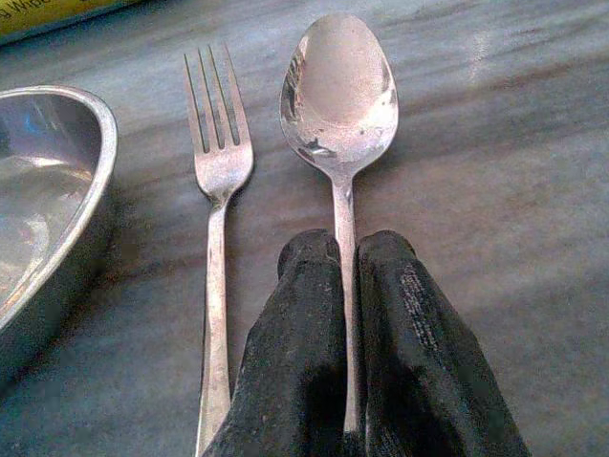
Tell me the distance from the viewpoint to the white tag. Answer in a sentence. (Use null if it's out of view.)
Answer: null
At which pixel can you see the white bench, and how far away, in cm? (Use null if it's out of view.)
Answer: null
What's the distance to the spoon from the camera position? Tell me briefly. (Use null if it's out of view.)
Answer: Maybe 13.7cm.
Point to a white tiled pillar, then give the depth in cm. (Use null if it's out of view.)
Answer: null
